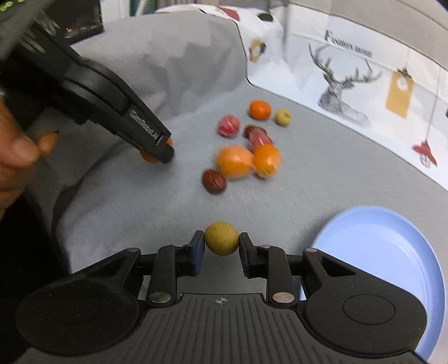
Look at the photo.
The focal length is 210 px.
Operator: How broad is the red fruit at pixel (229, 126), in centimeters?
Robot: 3.2 centimeters.
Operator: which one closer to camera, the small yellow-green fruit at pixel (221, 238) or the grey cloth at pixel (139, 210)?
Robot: The small yellow-green fruit.
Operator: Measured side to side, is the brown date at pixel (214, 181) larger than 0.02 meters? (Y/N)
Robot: Y.
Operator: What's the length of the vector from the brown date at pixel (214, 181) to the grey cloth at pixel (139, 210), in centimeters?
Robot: 8.6 centimeters.
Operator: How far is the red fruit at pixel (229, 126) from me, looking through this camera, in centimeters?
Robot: 28.3 centimeters.
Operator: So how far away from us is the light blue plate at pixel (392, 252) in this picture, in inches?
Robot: 6.8 inches.
